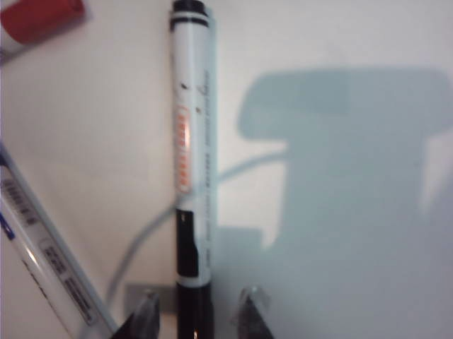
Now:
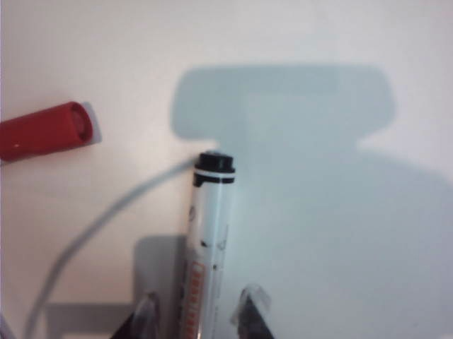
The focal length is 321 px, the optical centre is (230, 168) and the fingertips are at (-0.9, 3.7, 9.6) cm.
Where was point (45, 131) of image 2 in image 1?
[45, 9]
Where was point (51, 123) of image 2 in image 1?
[49, 1]
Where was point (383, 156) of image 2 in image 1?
out of view
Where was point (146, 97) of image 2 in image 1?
out of view
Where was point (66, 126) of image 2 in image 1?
[61, 2]
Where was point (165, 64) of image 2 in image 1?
out of view
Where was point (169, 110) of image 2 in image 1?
out of view
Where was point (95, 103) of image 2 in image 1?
out of view
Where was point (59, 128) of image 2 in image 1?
[55, 4]
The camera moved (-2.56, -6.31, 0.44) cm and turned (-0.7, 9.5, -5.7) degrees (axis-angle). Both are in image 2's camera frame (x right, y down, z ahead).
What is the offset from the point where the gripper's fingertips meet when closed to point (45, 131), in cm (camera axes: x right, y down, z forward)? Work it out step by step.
In image 1: (45, 9)
Lens distortion: small
Corrected for the turn = (45, 9) rotated by (0.7, -9.5, 5.7) degrees = (-16, -38)
Parallax in y = -38 - 131 = -169 px
Pixels from centre = -38 - 168 = -206 px
Depth = (focal length · move down - pixels from centre · move ahead) / parallax = (321 · (-6.31) - (-206) · 0.44) / (-169) = (-2025.51 - (-90.64)) / (-169) = -1934.87 / (-169) = 11.4 cm
Right of the camera = (x - centre x) · depth / focal length = (45 - 230) · 11.4 / 321 = -6.6 cm
Down from the camera = (y - centre y) · depth / focal length = (131 - 168) · 11.4 / 321 = -1.3 cm
Offset = (right, down, depth) - fingertips = (-6.6, -1.3, 11.4) - (-0.9, 3.7, 9.6) = (-5.7, -5.0, 1.8) cm
Would closing now pinch that exact spot? no
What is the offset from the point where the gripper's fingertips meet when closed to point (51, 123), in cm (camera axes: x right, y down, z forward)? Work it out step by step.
In image 1: (49, 1)
Lens distortion: small
Corrected for the turn = (49, 1) rotated by (0.7, -9.5, 5.7) degrees = (-10, -46)
Parallax in y = -46 - 123 = -169 px
Pixels from centre = -46 - 168 = -214 px
Depth = (focal length · move down - pixels from centre · move ahead) / parallax = (321 · (-6.31) - (-214) · 0.44) / (-169) = (-2025.51 - (-94.16)) / (-169) = -1931.35 / (-169) = 11.4 cm
Right of the camera = (x - centre x) · depth / focal length = (51 - 230) · 11.4 / 321 = -6.4 cm
Down from the camera = (y - centre y) · depth / focal length = (123 - 168) · 11.4 / 321 = -1.6 cm
Offset = (right, down, depth) - fingertips = (-6.4, -1.6, 11.4) - (-0.9, 3.7, 9.6) = (-5.5, -5.3, 1.8) cm
Would closing now pinch that exact spot? no
